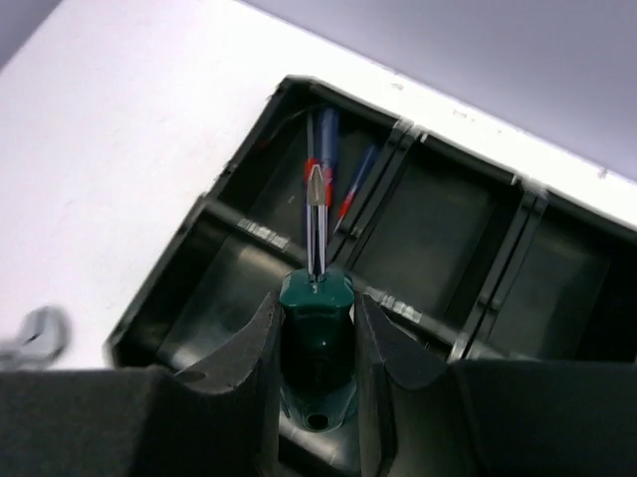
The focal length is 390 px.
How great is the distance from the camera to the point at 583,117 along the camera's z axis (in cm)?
36.9

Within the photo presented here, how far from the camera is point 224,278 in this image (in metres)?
0.380

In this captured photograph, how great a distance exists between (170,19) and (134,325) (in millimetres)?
369

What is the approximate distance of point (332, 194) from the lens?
1.273 feet

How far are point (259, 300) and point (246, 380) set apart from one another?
0.311 m

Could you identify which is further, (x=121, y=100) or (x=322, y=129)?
(x=121, y=100)

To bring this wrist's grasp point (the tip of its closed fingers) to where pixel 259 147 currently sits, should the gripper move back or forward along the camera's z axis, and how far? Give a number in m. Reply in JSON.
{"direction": "forward", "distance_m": 0.203}

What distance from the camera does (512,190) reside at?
1.171 feet

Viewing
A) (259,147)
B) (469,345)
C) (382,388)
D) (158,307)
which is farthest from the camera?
(259,147)

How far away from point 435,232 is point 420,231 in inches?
0.58

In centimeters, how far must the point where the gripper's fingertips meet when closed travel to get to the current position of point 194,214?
20.0

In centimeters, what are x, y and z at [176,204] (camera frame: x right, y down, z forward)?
(-15.2, -3.9, 40.6)

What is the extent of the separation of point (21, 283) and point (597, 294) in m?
0.564

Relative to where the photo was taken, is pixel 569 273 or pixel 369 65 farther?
pixel 369 65

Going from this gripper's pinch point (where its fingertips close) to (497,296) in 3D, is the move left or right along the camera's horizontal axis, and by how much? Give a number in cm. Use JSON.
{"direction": "right", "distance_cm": 13.4}

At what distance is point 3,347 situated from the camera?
0.361 meters

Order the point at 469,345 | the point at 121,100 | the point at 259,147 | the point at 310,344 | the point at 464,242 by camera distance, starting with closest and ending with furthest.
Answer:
the point at 310,344
the point at 469,345
the point at 259,147
the point at 464,242
the point at 121,100

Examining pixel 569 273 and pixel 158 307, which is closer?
pixel 158 307

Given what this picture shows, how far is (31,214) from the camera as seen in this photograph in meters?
0.407

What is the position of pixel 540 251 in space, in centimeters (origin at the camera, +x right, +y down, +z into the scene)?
(21.3, 1.0, 38.0)

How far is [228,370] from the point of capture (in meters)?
0.076

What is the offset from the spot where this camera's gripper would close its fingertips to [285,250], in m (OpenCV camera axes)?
(-0.028, -0.016, 0.157)

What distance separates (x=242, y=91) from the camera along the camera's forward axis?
1.432 ft

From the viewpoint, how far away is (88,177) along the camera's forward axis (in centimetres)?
41.6

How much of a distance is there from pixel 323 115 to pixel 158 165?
0.184 m

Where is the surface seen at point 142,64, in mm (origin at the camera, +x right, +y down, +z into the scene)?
(-209, -206, 449)

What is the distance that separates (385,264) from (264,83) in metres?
0.244
